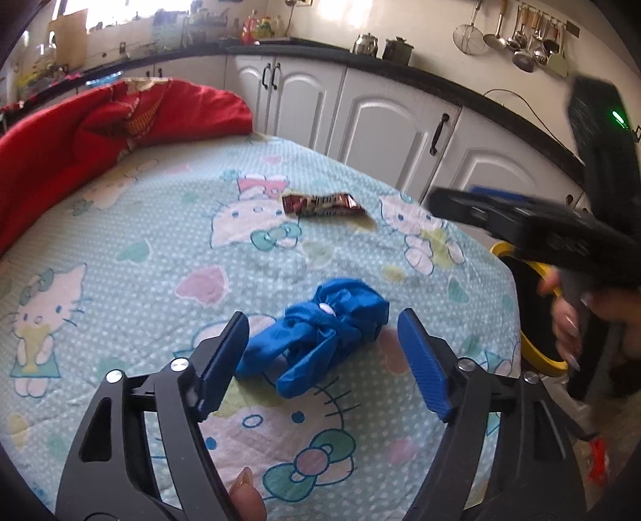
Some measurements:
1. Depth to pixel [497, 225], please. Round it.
approx. 9 cm
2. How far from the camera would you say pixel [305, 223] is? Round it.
approx. 22 cm
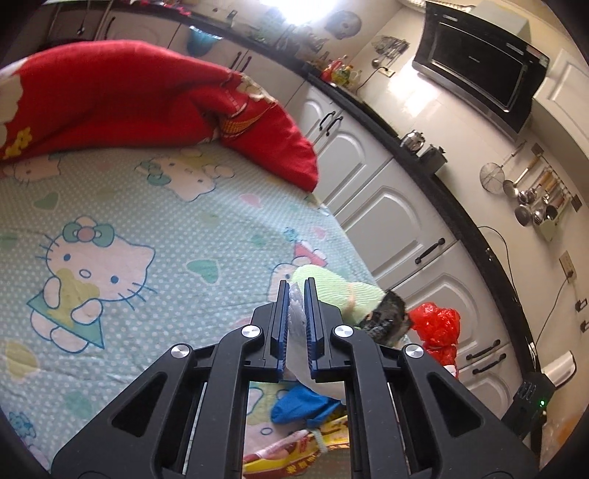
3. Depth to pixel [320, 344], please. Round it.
approx. 7 cm
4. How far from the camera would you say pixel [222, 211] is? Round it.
approx. 25 cm
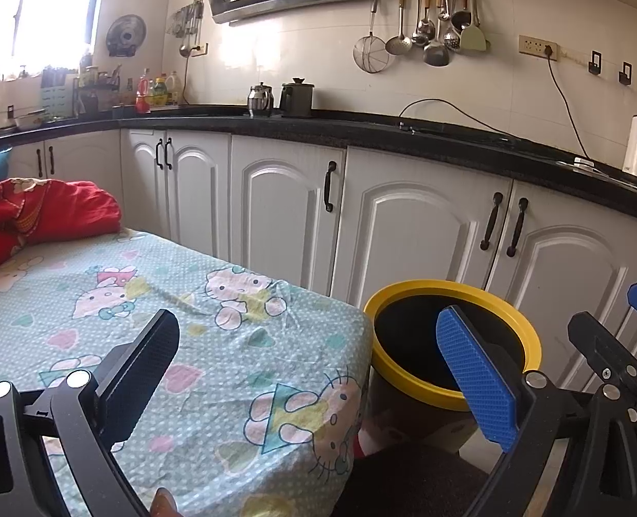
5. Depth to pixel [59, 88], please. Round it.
approx. 118 cm
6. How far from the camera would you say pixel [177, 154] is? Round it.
approx. 107 cm
